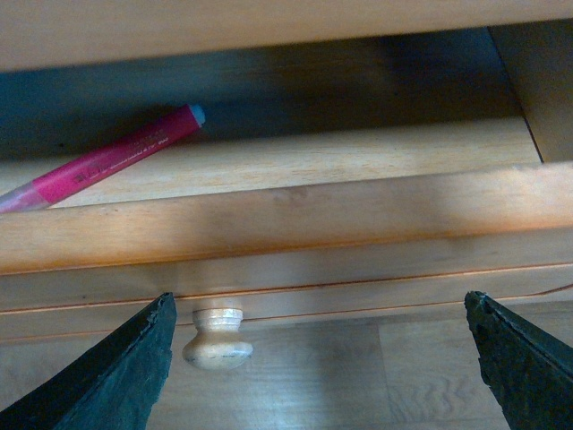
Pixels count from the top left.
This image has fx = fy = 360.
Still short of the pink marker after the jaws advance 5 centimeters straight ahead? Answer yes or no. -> Yes
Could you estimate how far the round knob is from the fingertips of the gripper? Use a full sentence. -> Distance from the claw tips to the round knob is estimated at 3.5 centimeters.
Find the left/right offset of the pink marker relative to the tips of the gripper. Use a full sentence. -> Taken left-right from the claw, the pink marker is located 10.4 centimeters left.
